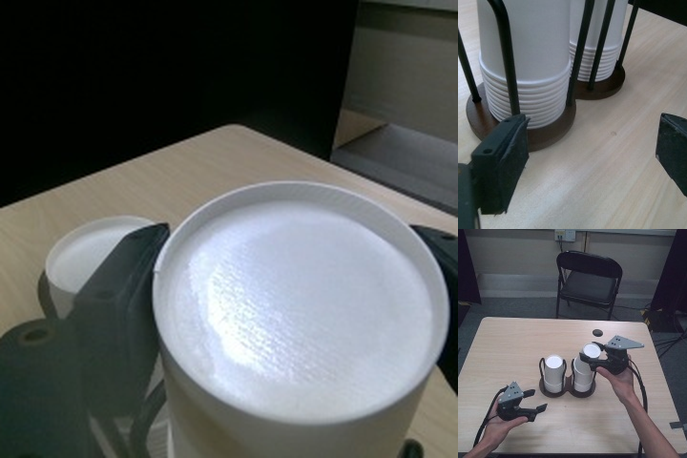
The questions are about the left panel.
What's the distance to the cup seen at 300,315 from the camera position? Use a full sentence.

Seen from the camera, the cup seen at 300,315 lies at a depth of 77 millimeters.

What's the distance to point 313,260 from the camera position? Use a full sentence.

Seen from the camera, point 313,260 lies at a depth of 86 millimeters.

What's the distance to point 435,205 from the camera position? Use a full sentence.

Seen from the camera, point 435,205 lies at a depth of 1800 millimeters.

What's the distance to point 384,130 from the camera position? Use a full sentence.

Seen from the camera, point 384,130 lies at a depth of 2170 millimeters.

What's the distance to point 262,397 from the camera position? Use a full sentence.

Seen from the camera, point 262,397 lies at a depth of 66 millimeters.

